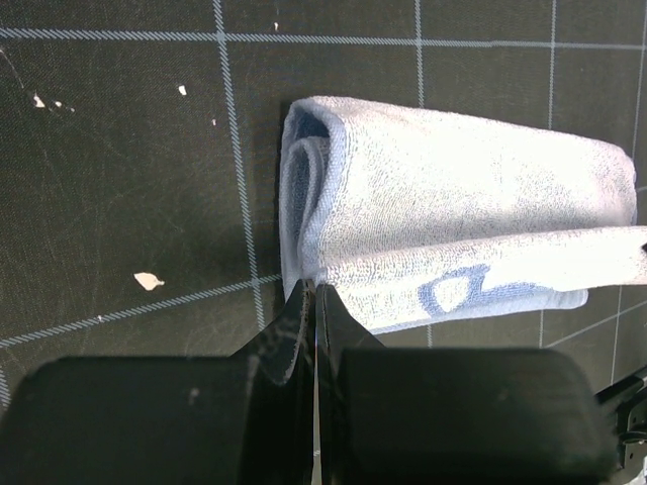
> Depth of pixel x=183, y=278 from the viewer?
Pixel x=183, y=278 sits about 17.4 cm away.
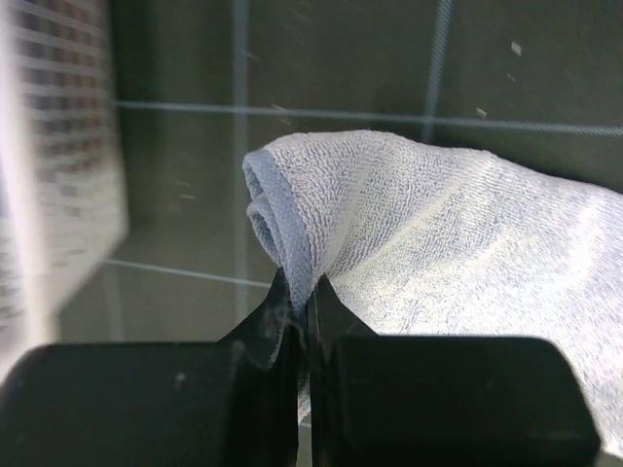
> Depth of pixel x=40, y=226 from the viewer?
Pixel x=40, y=226 sits about 15.6 cm away.
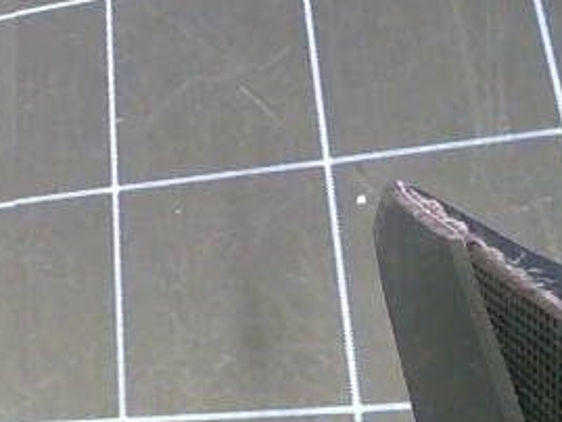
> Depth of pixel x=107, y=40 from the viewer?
Pixel x=107, y=40 sits about 41.8 cm away.
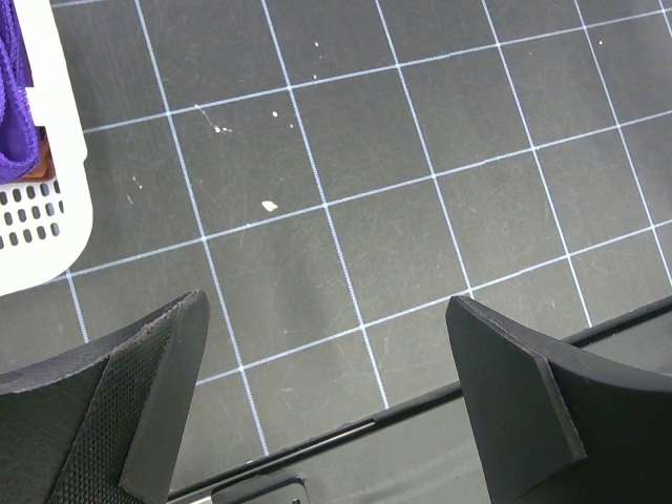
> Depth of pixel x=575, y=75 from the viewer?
Pixel x=575, y=75 sits about 41.2 cm away.
